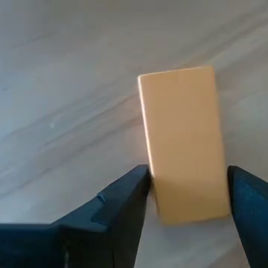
[INFO] the orange block seen at 183,141 distance (gripper tips): 2 cm
